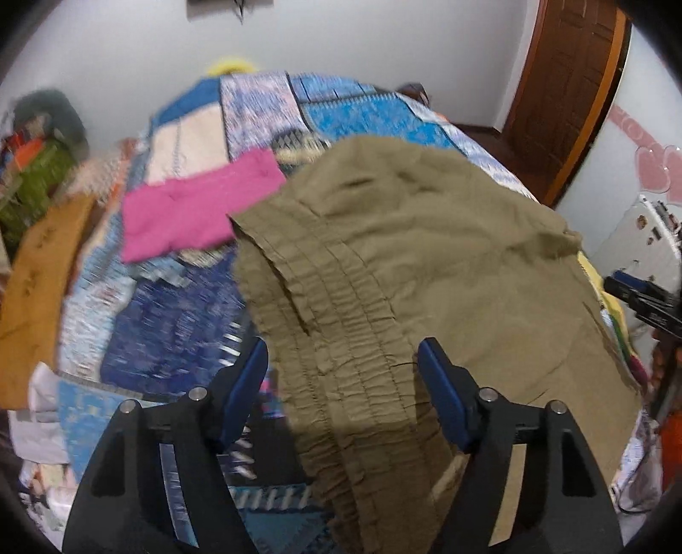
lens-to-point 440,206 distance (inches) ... 8.9
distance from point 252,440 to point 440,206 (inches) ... 9.3
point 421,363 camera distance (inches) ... 4.1
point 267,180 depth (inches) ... 13.3
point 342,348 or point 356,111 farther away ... point 356,111
